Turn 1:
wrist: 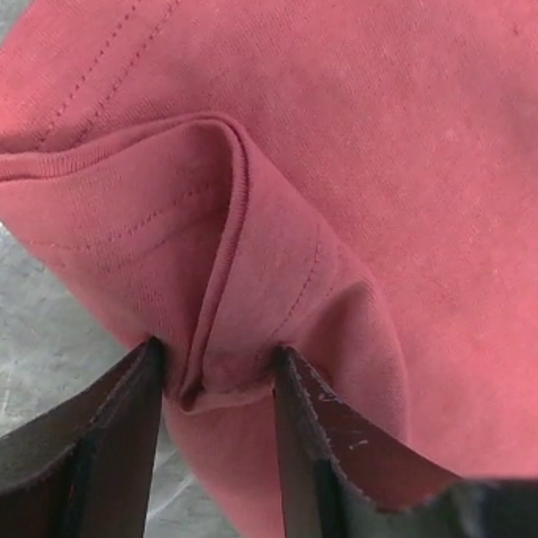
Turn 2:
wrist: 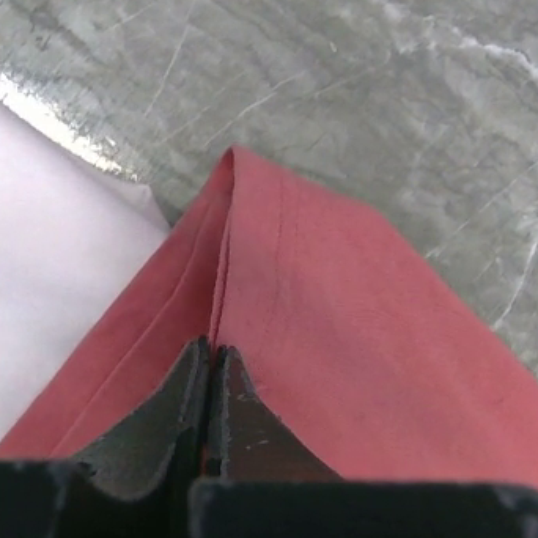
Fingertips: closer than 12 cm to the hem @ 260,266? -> yes
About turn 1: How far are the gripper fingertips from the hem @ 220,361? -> 0.5 cm
